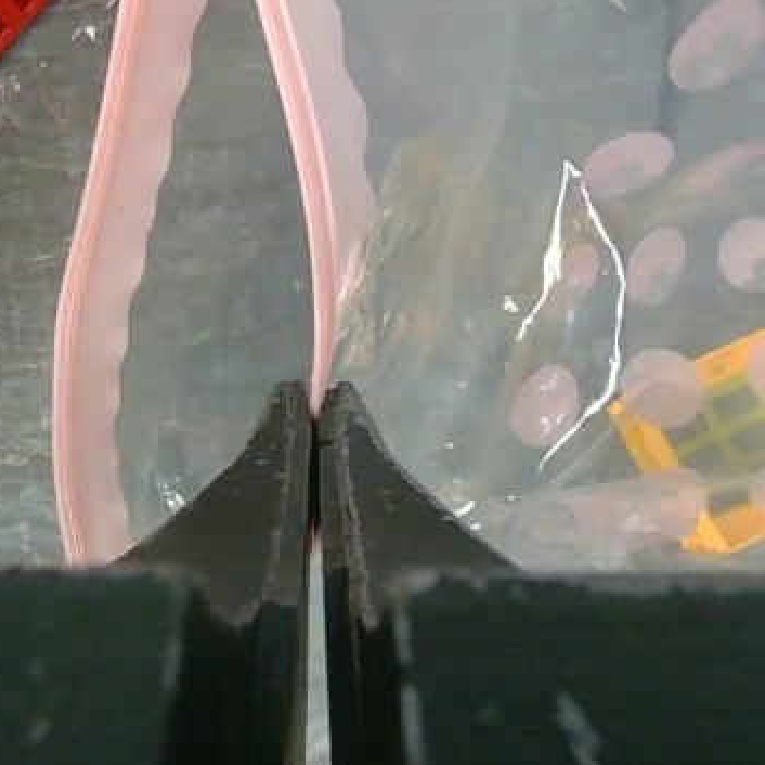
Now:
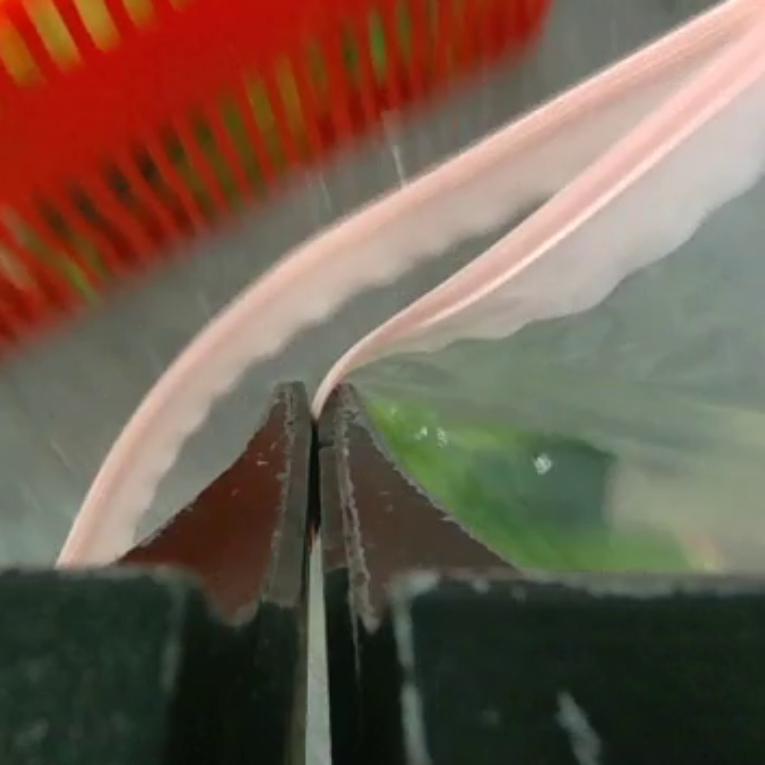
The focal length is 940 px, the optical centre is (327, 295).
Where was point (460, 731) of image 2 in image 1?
on the gripper
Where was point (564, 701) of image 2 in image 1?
on the gripper
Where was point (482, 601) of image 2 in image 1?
on the gripper
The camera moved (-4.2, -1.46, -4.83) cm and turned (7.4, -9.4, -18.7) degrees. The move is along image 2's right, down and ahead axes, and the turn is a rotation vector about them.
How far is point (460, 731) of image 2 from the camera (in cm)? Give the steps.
Same point in image 1: it moves with the camera, so can't triangulate
Estimated depth ≈ 3.1 cm
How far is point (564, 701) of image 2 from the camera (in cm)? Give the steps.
Same point in image 1: it moves with the camera, so can't triangulate
Estimated depth ≈ 3.1 cm
